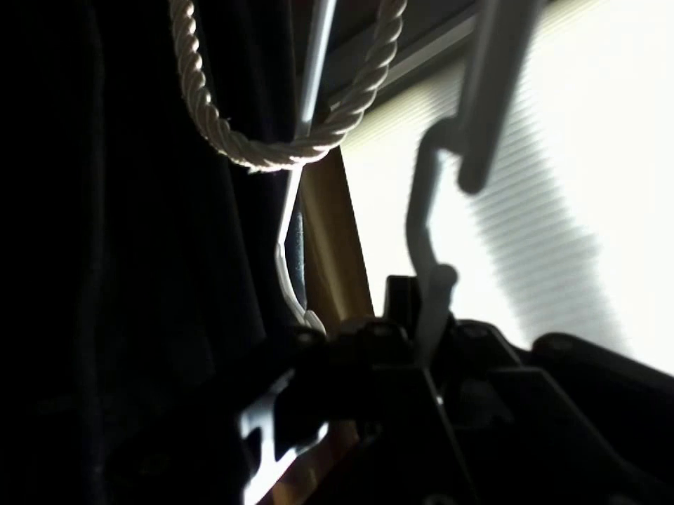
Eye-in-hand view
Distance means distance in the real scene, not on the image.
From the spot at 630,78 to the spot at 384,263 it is 58.8 cm.
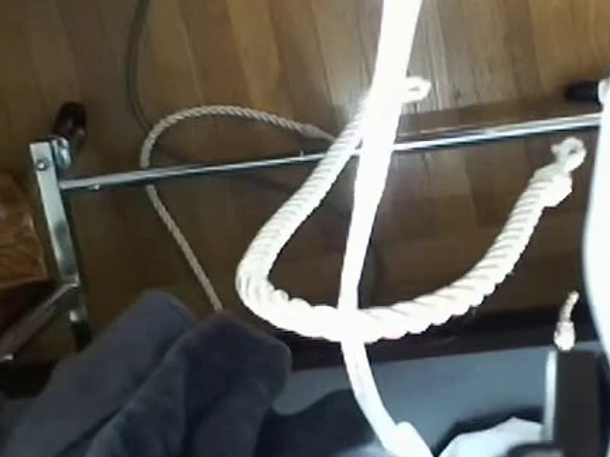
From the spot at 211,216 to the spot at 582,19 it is 54.4 cm.
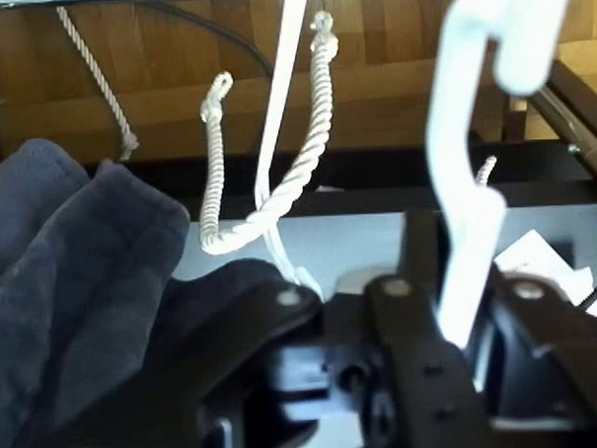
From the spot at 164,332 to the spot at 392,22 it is 68.1 cm.
